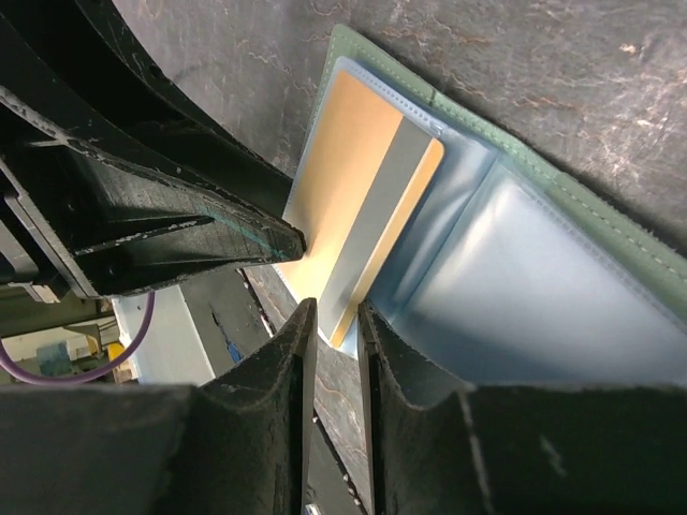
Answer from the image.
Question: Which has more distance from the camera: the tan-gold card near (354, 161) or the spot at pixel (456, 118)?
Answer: I think the tan-gold card near (354, 161).

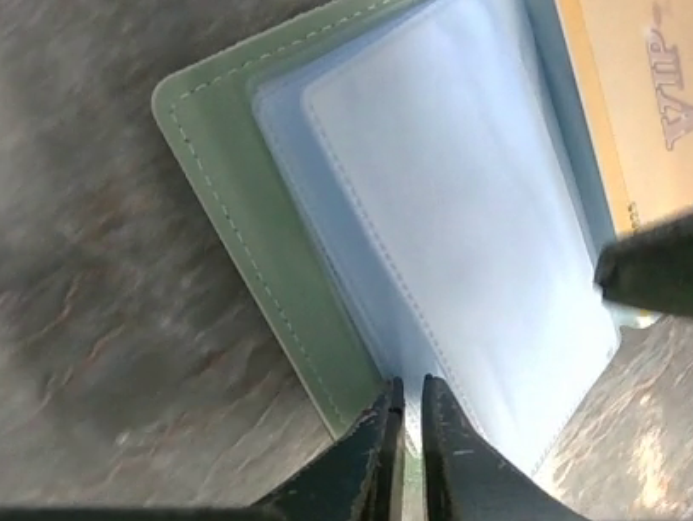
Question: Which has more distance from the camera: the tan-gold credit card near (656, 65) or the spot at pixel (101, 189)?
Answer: I think the tan-gold credit card near (656, 65).

